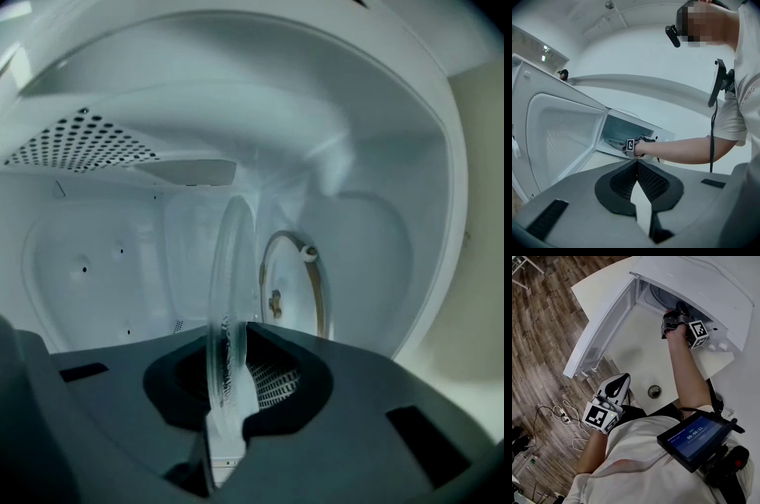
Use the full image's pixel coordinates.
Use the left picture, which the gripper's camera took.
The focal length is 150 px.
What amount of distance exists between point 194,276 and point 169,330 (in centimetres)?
13.1

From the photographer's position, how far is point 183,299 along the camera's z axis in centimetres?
29.0

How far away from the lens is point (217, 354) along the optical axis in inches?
3.03

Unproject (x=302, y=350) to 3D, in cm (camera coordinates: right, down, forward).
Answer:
(2.7, 5.2, 6.9)

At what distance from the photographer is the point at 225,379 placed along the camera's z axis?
7.8 cm

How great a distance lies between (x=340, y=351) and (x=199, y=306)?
29.2 centimetres

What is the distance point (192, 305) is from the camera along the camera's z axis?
0.296 m

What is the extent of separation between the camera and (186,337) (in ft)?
0.252

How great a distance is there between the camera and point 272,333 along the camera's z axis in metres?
0.089

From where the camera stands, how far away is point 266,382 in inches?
3.12

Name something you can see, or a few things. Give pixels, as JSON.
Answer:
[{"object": "roller ring", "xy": [296, 285]}, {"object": "clear glass turntable plate", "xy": [231, 266]}, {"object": "drive hub", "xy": [276, 302]}]

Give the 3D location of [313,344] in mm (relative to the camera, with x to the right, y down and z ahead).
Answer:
(35, 52, 72)

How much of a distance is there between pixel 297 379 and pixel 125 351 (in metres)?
0.084

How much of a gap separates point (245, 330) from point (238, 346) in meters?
0.013

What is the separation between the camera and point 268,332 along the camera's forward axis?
91 mm
